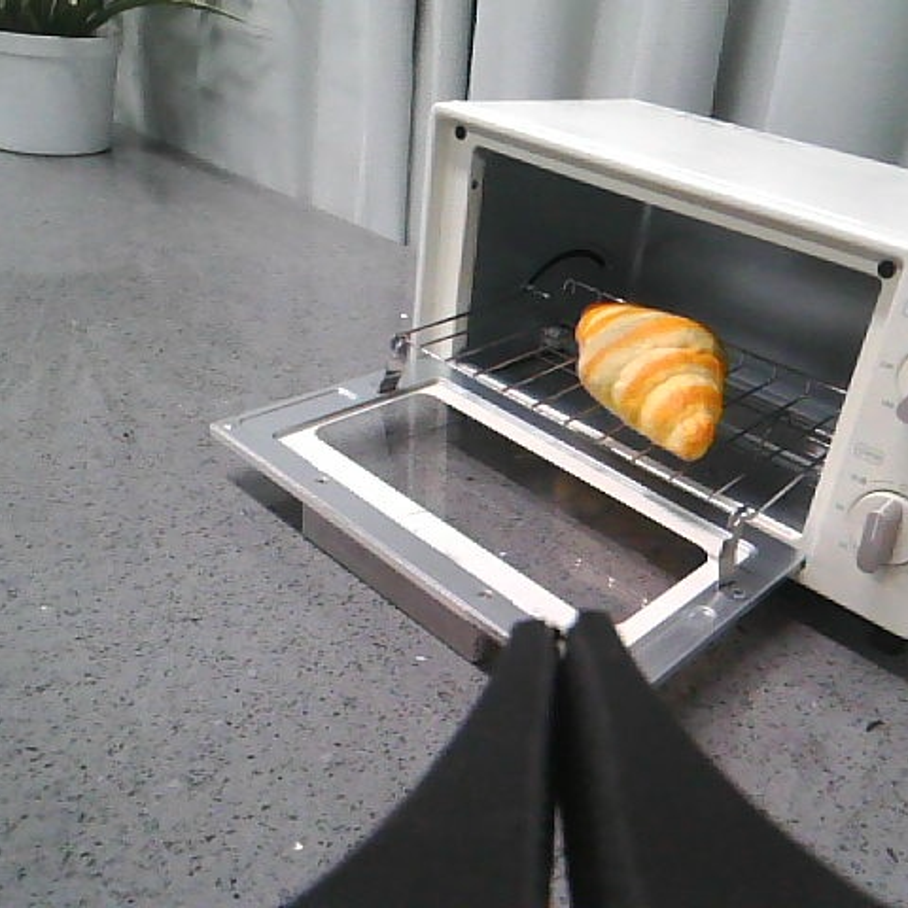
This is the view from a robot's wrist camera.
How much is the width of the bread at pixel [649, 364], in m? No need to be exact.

0.07 meters.

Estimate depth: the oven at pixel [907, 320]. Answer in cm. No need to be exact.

40 centimeters.

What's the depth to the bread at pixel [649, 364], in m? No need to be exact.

0.49 meters.

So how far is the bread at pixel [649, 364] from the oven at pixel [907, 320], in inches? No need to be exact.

5 inches.

